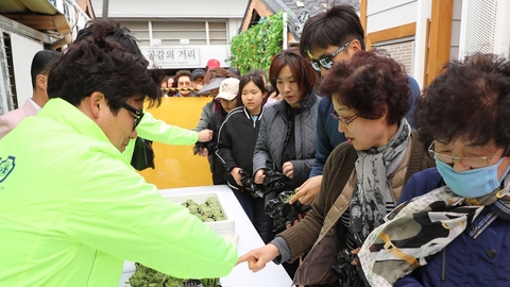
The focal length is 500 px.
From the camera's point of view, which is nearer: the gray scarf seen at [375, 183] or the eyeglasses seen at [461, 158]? eyeglasses
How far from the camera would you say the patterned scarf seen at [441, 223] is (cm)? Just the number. 106.1
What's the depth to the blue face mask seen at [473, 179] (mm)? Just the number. 1022
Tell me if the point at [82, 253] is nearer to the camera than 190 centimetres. Yes.
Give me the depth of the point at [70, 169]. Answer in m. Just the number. 0.891
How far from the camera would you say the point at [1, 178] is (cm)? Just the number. 90.8
